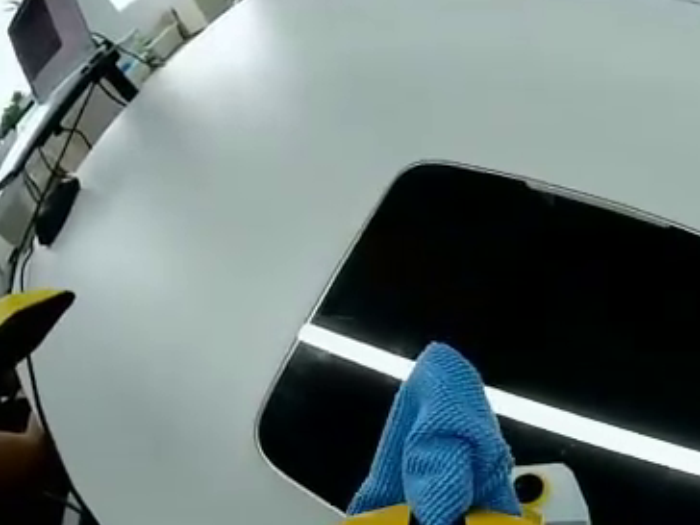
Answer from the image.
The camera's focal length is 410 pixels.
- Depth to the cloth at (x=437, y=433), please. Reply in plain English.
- The cloth at (x=437, y=433) appears at a camera distance of 9.8 cm.
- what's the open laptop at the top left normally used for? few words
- computer work
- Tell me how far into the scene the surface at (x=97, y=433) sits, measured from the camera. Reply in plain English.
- Along the camera's viewing axis, the surface at (x=97, y=433) is 21.0 cm out.
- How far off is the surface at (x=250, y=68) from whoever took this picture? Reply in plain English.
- The picture puts the surface at (x=250, y=68) at a depth of 39.3 cm.
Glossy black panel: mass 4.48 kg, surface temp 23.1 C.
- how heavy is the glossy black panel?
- The glossy black panel has a mass of 4.48 kg.
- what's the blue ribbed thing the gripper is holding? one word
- Cloth
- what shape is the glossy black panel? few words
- rectangle with rounded corners
